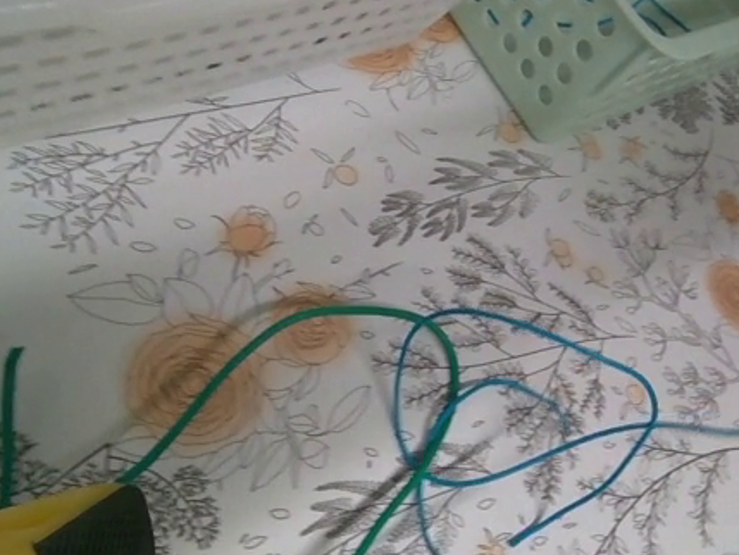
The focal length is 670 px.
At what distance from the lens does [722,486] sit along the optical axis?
0.870ft

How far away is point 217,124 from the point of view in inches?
9.89

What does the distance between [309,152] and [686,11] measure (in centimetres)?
29.6

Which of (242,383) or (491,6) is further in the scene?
(491,6)

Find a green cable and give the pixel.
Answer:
(317, 312)

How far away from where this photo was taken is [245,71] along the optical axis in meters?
0.236

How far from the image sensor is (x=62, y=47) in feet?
0.530

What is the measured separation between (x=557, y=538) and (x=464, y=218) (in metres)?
0.127

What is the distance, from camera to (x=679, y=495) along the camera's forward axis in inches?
10.09

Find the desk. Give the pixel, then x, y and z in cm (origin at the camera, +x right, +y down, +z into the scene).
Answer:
(714,195), at (18.7, -4.4, 34.4)

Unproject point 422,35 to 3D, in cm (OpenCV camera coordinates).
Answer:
(2.5, -11.3, 31.1)

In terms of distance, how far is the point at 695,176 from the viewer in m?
0.344

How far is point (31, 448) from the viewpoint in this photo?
18.9 cm

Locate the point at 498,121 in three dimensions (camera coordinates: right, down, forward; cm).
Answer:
(6.0, -7.2, 30.6)

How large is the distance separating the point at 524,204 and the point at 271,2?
17.0cm

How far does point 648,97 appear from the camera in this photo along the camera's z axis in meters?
0.329

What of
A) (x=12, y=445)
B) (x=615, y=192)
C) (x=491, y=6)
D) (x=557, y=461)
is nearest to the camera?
(x=12, y=445)

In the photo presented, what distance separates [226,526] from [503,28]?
230mm

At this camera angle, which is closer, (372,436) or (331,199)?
(372,436)
